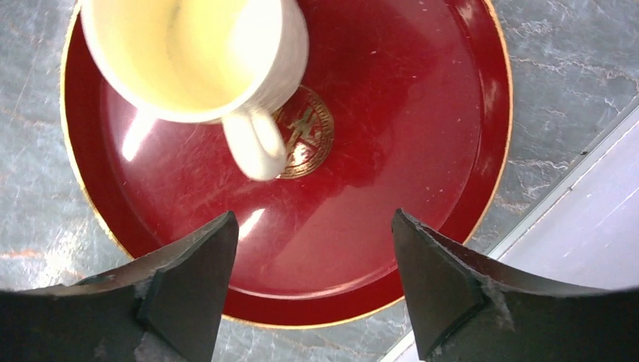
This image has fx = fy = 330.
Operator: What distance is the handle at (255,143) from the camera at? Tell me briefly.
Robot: Looks like 167 millimetres.
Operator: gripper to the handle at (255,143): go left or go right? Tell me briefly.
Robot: Left, as far as I can tell.
